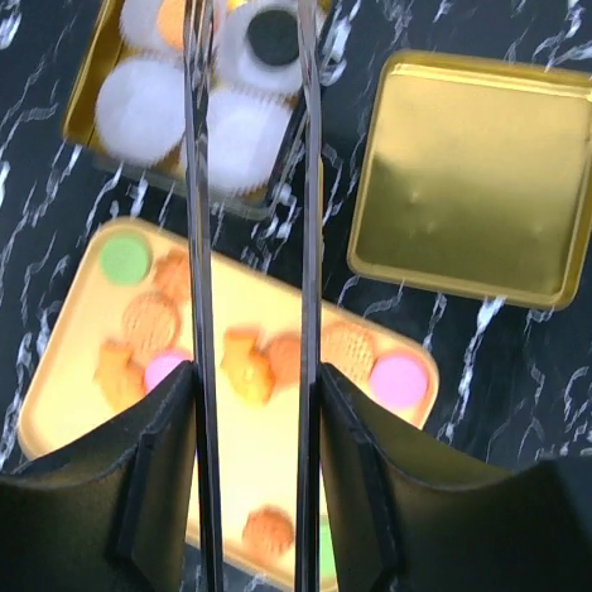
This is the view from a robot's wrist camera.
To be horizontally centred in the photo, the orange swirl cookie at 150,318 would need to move right.
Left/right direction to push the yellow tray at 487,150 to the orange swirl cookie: left.
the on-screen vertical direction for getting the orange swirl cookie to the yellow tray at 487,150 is up
